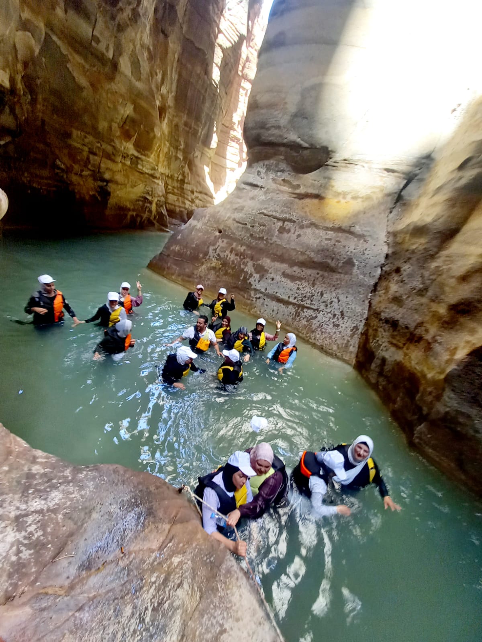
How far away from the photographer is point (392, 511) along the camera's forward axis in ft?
13.4

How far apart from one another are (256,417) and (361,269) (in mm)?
5528

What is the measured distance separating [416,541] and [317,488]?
1339mm

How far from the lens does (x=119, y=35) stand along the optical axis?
1209cm

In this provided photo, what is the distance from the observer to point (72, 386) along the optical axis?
5.05 meters

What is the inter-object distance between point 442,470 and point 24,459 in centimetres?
543

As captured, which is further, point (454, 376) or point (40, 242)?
point (40, 242)

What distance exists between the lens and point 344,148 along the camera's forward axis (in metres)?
9.50

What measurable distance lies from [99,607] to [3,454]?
1.60 metres

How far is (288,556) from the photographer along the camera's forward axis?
3400mm

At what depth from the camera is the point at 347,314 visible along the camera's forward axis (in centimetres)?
813

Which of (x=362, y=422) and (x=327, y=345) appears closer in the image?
(x=362, y=422)

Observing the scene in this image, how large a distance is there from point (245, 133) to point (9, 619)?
504 inches

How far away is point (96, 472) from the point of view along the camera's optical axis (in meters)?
3.06

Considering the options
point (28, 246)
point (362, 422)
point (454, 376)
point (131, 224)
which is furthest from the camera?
point (131, 224)

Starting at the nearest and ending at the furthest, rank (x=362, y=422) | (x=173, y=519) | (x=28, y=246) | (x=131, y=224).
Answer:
(x=173, y=519)
(x=362, y=422)
(x=28, y=246)
(x=131, y=224)

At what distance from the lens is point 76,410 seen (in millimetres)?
4629

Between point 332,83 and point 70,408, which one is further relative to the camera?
point 332,83

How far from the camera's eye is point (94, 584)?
2.13m

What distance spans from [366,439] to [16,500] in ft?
11.9

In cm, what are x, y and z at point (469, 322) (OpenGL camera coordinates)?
(355, -2, -488)

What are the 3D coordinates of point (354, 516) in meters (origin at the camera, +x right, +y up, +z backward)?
(1.42, -2.45, -3.92)

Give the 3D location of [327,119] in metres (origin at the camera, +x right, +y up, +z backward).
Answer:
(2.64, 6.16, -9.57)
